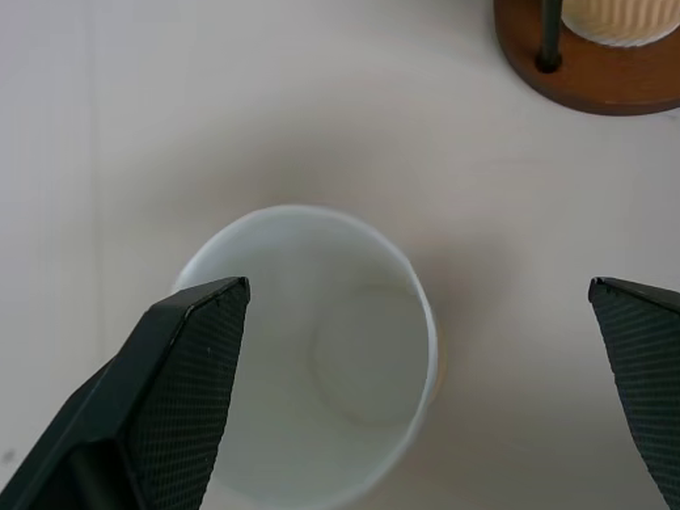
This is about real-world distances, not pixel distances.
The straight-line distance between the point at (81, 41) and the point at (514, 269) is 27.8 centimeters.
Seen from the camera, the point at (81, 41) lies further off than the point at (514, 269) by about 11.1 centimeters.
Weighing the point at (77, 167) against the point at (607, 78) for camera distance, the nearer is the point at (607, 78).
